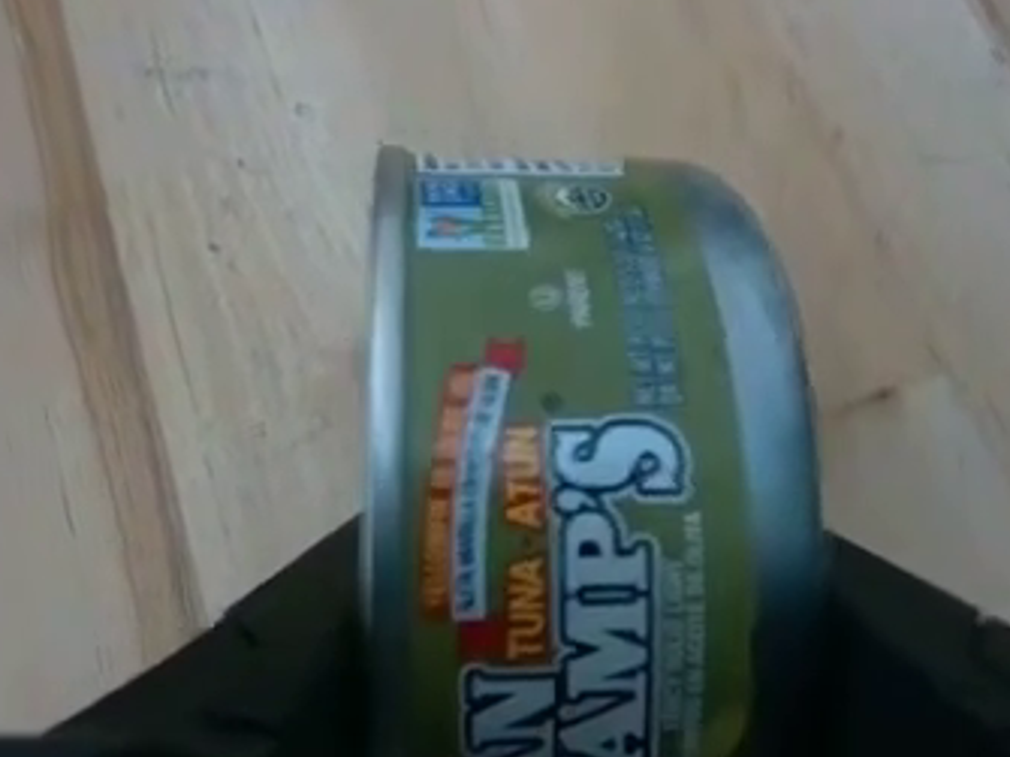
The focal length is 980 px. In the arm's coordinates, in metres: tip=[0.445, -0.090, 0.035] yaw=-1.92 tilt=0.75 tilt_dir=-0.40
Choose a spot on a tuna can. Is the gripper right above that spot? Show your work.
Tuna can: at (589, 595)
Spot straight below the gripper: (578, 529)
Error right in the image ≈ -0.004 m
Error up in the image ≈ -0.012 m
Image right, in the arm's axes = (cos(yaw), sin(yaw)) = (cos(-1.92), sin(-1.92)) = (-0.342, -0.940)
Image up, in the arm's axes = (-sin(yaw), cos(yaw)) = (0.940, -0.342)
Move = error right · image right + error up · image up = -0.004 · (-0.342, -0.940) + (-0.012) · (0.940, -0.342) = (-0.010, 0.008) m
Target = tip + move = (0.445, -0.090) + (-0.010, 0.008) = (0.435, -0.082) m
Length of the move = √((-0.010)² + 0.008²) = 0.013 m
Lined up (within 0.02 m)? 0.013 < 0.02, so yes
